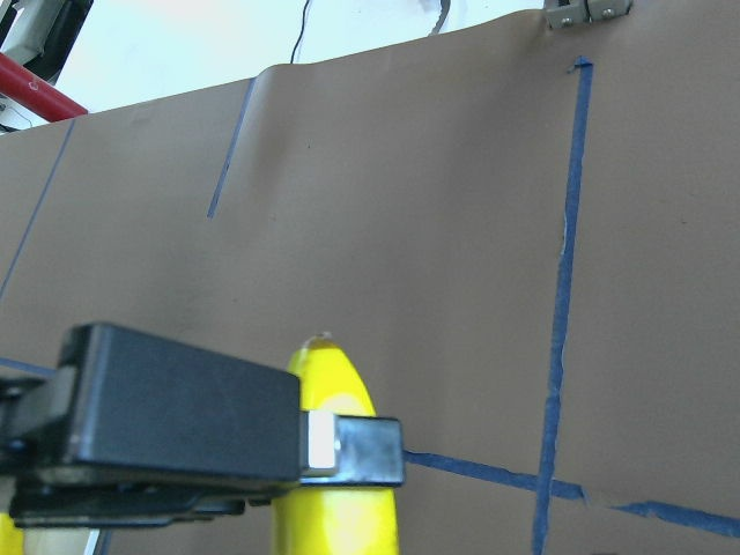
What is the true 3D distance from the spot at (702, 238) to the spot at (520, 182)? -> 13.6 cm
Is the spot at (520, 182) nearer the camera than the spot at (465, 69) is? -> yes
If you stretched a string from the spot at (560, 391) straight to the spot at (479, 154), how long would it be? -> 21.1 cm
